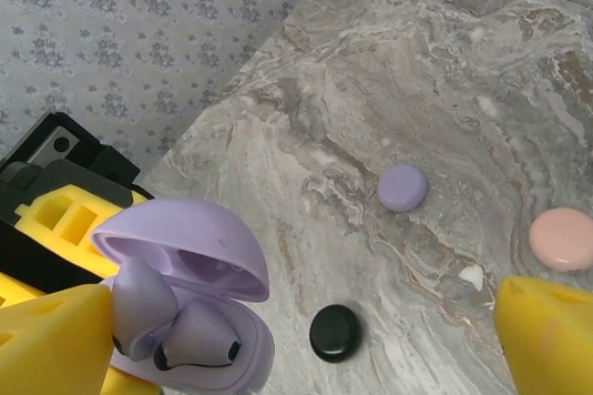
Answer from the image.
Is the list [the pink blob at 564,237, the lilac blob at 401,186] already sorted by image x from smallest to largest, with x growing rightward? -> no
If the pink blob at 564,237 were mistakenly moved to exactly where the lilac blob at 401,186 is, would it shift to the right or left? -> left
